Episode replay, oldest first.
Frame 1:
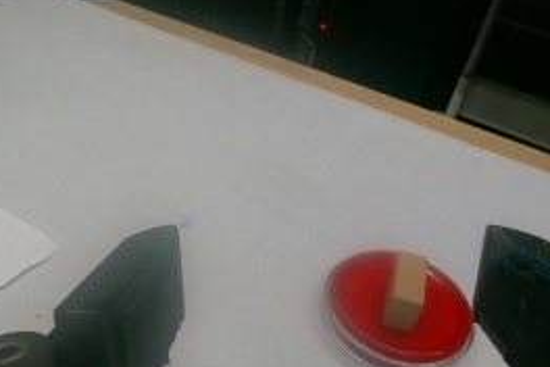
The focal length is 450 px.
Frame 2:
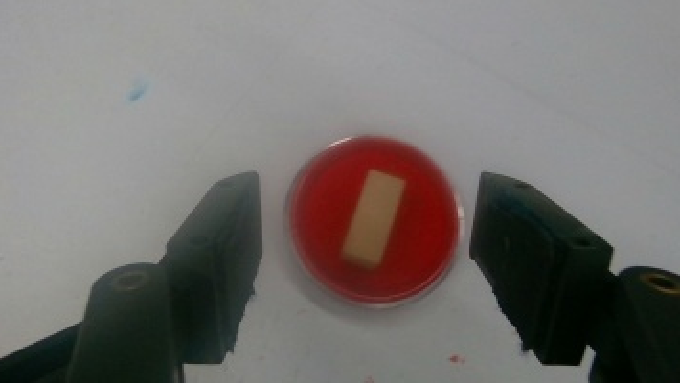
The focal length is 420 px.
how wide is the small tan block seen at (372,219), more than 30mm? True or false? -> False.
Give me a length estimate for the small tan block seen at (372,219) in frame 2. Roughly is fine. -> About 37mm.
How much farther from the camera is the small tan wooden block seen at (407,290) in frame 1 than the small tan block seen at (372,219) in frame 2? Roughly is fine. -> 51mm.
